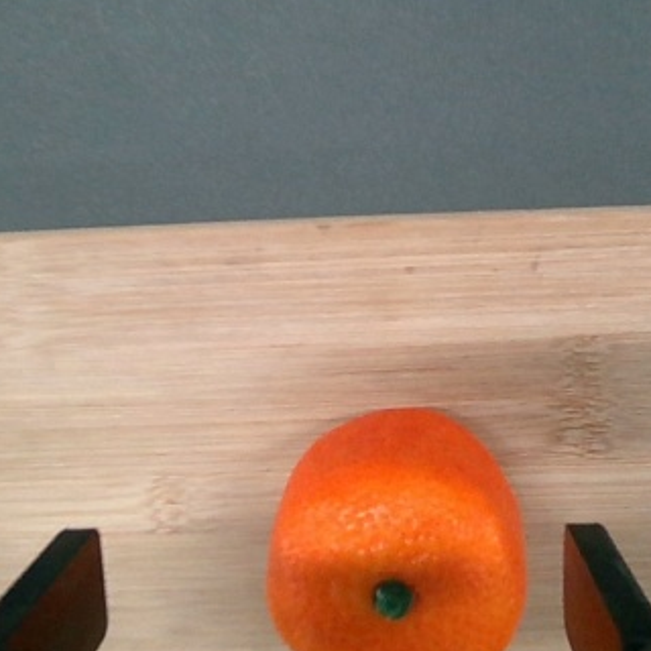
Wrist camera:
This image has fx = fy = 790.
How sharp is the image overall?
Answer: The image is a bit soft and grainy, but the main things in it are still easy to make out.
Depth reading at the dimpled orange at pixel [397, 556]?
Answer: 18.0 centimeters
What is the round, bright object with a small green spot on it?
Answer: It looks like an orange or mandarin, possibly an artificial one.
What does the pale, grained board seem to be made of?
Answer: Wood, probably bamboo
